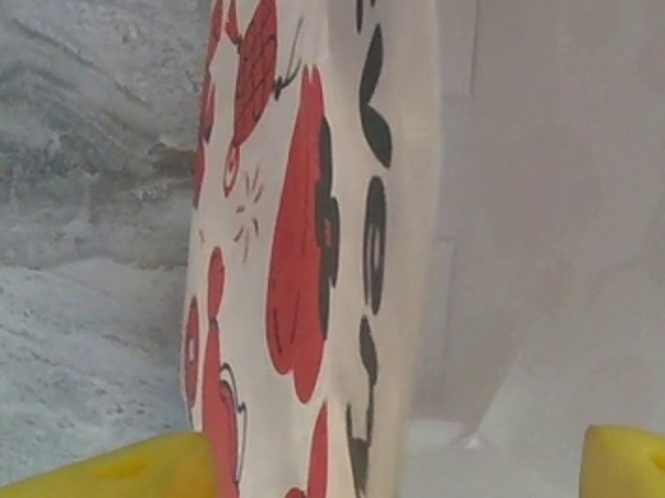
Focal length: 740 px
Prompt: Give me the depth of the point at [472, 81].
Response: Roughly 0.320 m

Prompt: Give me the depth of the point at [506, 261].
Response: Roughly 0.307 m

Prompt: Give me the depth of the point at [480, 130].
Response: Roughly 0.318 m

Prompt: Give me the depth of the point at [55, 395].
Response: Roughly 0.297 m

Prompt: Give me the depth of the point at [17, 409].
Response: Roughly 0.295 m

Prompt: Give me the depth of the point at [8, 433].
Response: Roughly 0.295 m

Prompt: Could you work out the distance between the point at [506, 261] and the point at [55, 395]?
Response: Roughly 0.188 m

